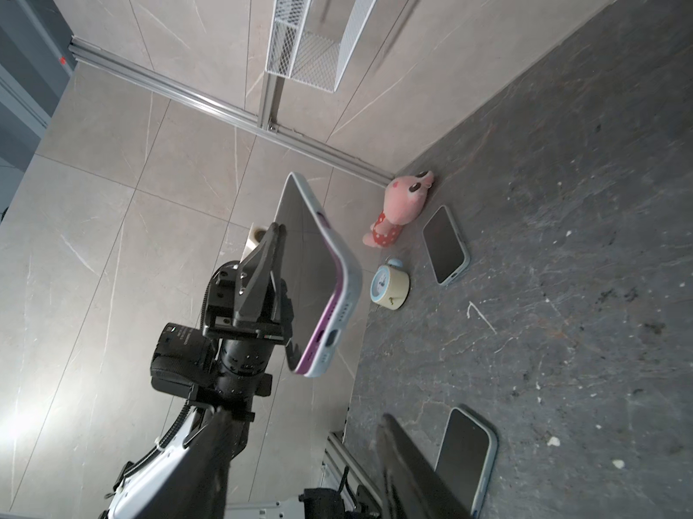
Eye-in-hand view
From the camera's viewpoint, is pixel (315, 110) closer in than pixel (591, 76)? Nope.
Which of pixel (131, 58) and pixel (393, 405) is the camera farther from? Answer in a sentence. That would be pixel (131, 58).
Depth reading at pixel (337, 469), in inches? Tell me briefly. Depth: 27.6 in.
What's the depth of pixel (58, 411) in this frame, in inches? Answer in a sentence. Its depth is about 22.5 in.
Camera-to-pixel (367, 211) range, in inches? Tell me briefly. Estimated at 37.0 in.
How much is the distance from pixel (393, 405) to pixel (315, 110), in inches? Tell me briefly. Straight line: 26.7 in.
